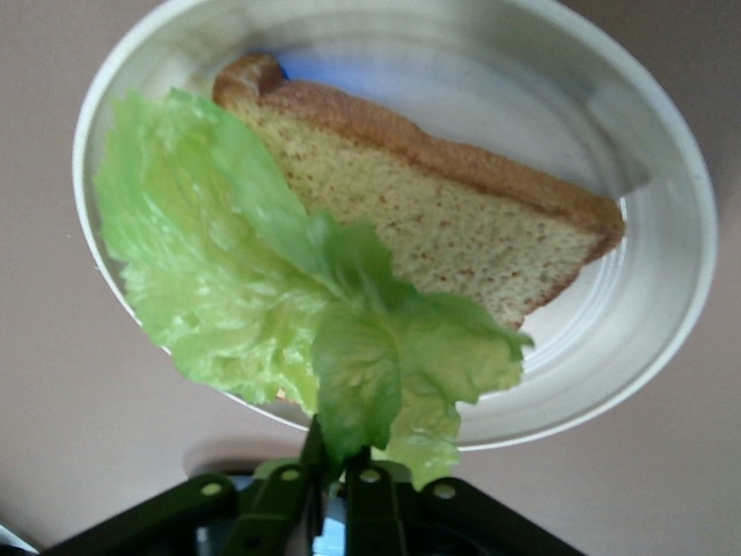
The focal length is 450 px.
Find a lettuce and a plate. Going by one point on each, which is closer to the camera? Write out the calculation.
Lettuce: pixel (269, 298), depth ≈ 13.9 cm
Plate: pixel (515, 78), depth ≈ 11.6 cm
Depths: 11.6 < 13.9
Closer: plate
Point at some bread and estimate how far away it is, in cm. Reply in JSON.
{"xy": [477, 225], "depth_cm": 12.5}
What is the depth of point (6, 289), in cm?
23.1
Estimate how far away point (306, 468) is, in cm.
12.3
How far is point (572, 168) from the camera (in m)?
0.13
